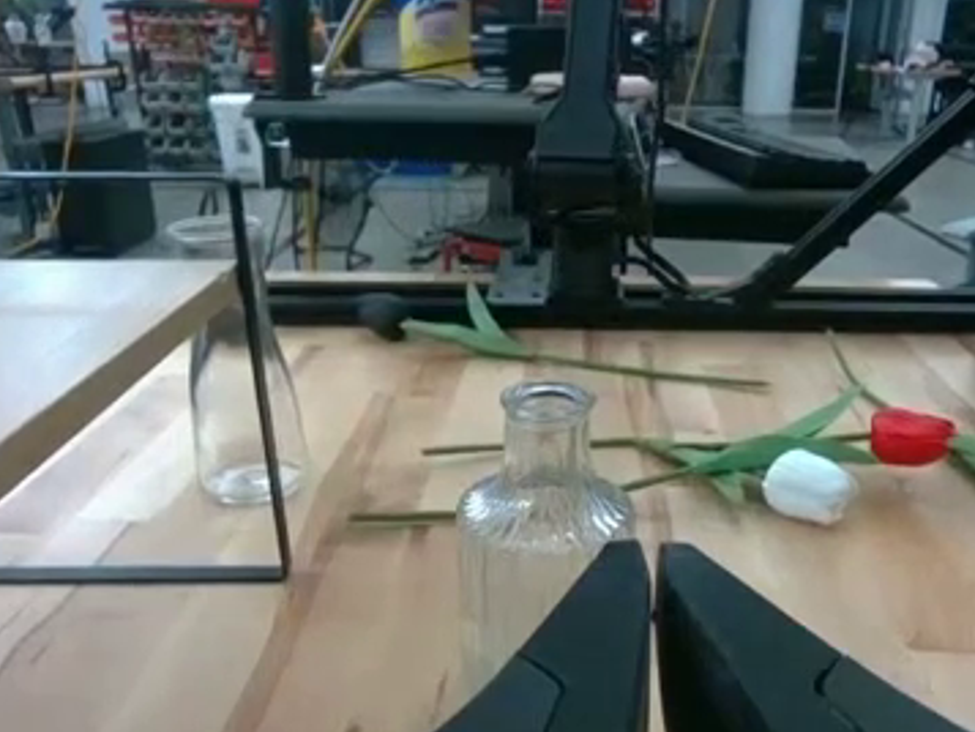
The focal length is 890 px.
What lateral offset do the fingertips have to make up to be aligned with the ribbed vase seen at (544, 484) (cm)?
Left by 2cm.
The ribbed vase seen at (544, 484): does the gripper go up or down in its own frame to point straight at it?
Down.
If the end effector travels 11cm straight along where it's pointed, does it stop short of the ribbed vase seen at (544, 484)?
Yes.
